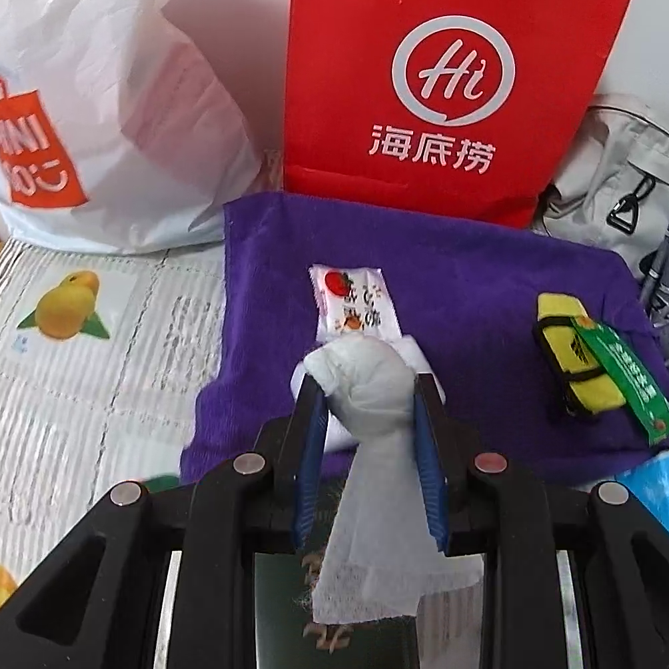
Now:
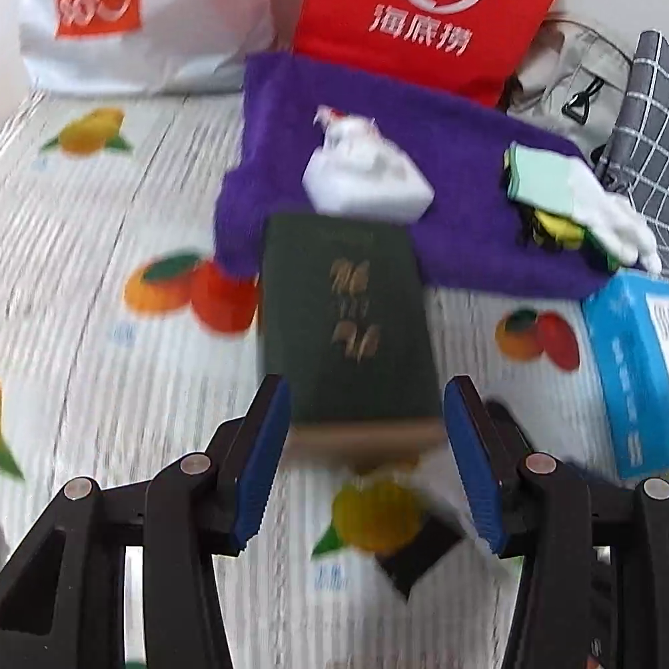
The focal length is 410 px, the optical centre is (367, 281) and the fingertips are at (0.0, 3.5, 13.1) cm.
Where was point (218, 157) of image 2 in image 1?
[201, 340]
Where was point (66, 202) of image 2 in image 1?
[49, 396]
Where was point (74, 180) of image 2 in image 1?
[55, 368]
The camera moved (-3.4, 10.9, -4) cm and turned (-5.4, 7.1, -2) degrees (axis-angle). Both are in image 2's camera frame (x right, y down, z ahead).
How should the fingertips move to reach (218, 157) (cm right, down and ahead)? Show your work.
In image 1: (201, 340)
Lens distortion: too large to triangulate
Estimated depth ≈ 29.1 cm
Right of the camera ≈ -11.5 cm
Down from the camera ≈ -9.5 cm
Offset = (right, down, depth) − fingertips = (-11.5, -9.5, 29.1) − (0.0, 3.5, 13.1) = (-11.5, -13.0, 16.0) cm
Is that point where the fingertips would close? no
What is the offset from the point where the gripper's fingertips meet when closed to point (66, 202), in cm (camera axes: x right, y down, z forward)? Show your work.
In image 1: (49, 396)
Lens distortion: too large to triangulate
Estimated depth ≈ 22.9 cm
Right of the camera ≈ -21.3 cm
Down from the camera ≈ -5.6 cm
Offset = (right, down, depth) − fingertips = (-21.3, -5.6, 22.9) − (0.0, 3.5, 13.1) = (-21.3, -9.1, 9.8) cm
Is that point where the fingertips would close? no
